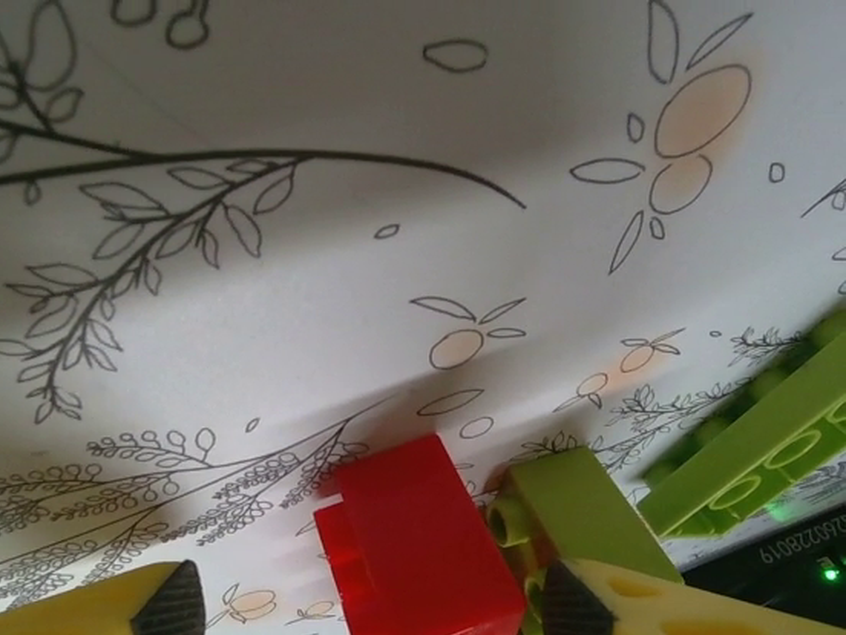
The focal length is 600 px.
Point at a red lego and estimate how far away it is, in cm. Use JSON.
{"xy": [425, 591], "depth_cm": 8.4}
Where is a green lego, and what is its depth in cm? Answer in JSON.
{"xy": [563, 514], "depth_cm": 11.3}
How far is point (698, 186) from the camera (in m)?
0.08
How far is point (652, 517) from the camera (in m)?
0.14
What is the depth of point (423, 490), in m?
0.09
